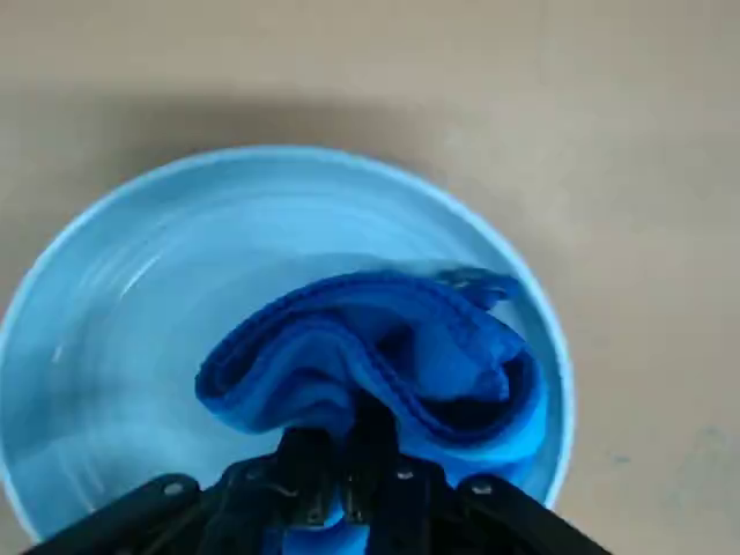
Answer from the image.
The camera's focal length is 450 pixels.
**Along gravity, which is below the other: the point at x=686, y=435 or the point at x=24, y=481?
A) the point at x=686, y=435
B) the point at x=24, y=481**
A

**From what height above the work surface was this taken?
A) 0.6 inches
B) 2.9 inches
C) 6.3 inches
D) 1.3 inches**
C

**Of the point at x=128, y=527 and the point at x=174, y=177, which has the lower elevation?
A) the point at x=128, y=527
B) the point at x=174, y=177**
B

